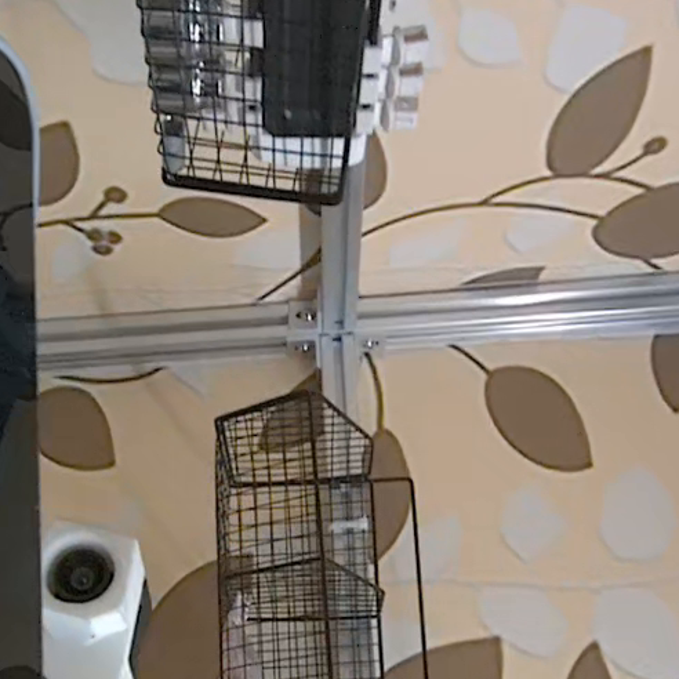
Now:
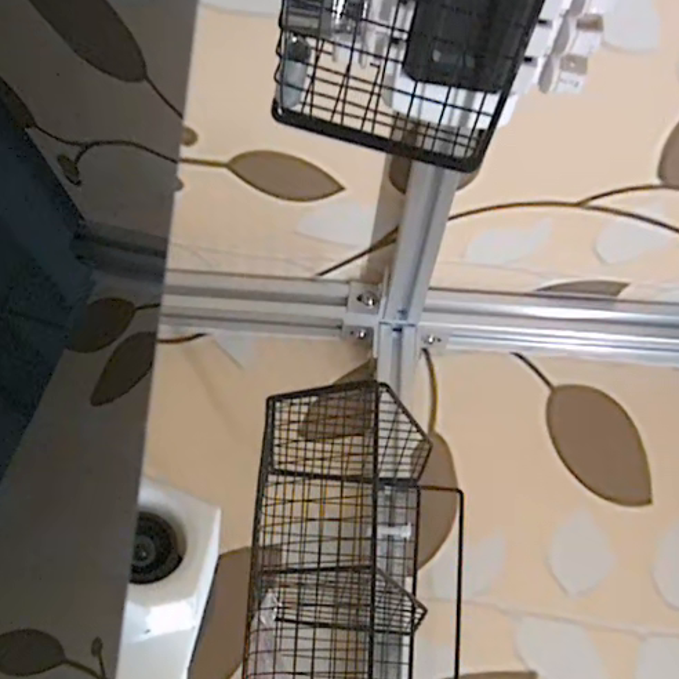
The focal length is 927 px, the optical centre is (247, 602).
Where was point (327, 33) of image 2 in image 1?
[193, 110]
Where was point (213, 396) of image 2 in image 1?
[176, 422]
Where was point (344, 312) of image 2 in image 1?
[286, 330]
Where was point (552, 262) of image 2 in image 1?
[470, 258]
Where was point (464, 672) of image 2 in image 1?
[432, 646]
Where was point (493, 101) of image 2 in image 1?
[341, 144]
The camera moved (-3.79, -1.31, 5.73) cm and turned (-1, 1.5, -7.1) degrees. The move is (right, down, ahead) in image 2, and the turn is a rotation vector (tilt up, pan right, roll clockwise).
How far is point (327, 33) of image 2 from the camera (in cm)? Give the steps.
Match in image 1: (193, 110)
Lens distortion: small, but non-square pixels can throw off triangulation
Depth by eye ≈ 34.0 cm
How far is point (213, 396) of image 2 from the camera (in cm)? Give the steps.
Match in image 1: (176, 422)
Lens distortion: small, but non-square pixels can throw off triangulation
Depth by eye ≈ 78.8 cm
